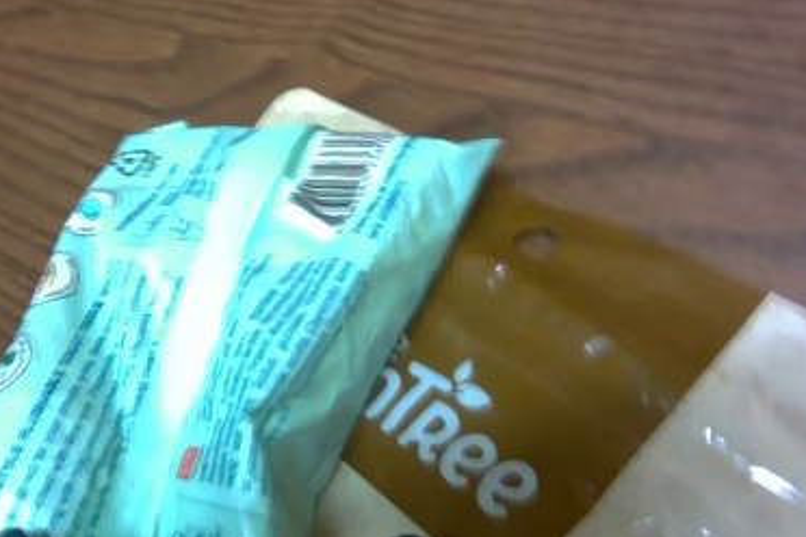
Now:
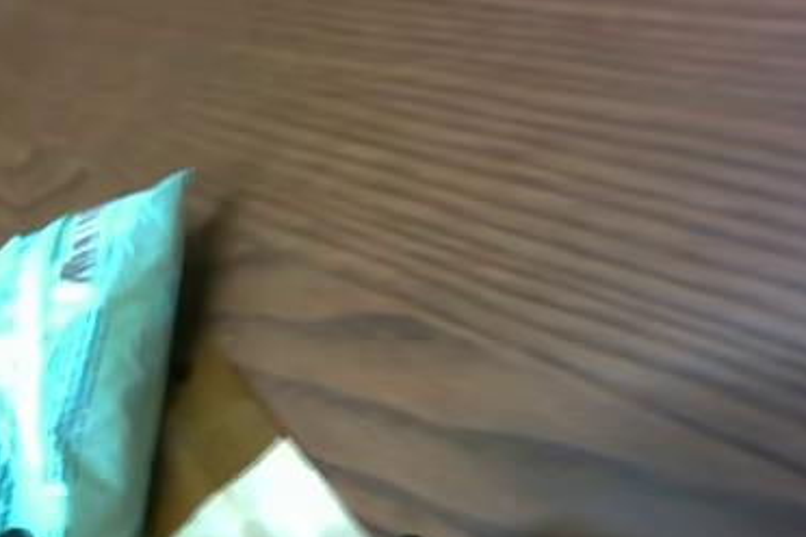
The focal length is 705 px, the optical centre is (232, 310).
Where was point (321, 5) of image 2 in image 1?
out of view
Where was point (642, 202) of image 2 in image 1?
out of view
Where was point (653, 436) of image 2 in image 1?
out of view
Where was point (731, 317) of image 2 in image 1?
out of view
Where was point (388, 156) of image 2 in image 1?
out of view
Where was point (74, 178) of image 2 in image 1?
[265, 69]
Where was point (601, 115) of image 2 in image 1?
out of view
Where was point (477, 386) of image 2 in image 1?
out of view
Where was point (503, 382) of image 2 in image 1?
out of view
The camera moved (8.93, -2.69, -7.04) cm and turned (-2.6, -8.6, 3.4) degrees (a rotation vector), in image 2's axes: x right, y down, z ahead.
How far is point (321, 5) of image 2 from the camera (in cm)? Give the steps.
Same point in image 1: out of view, so can't triangulate
Depth by eye ≈ 20.1 cm
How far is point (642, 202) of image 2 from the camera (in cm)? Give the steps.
Same point in image 1: out of view, so can't triangulate
Depth by eye ≈ 13.2 cm
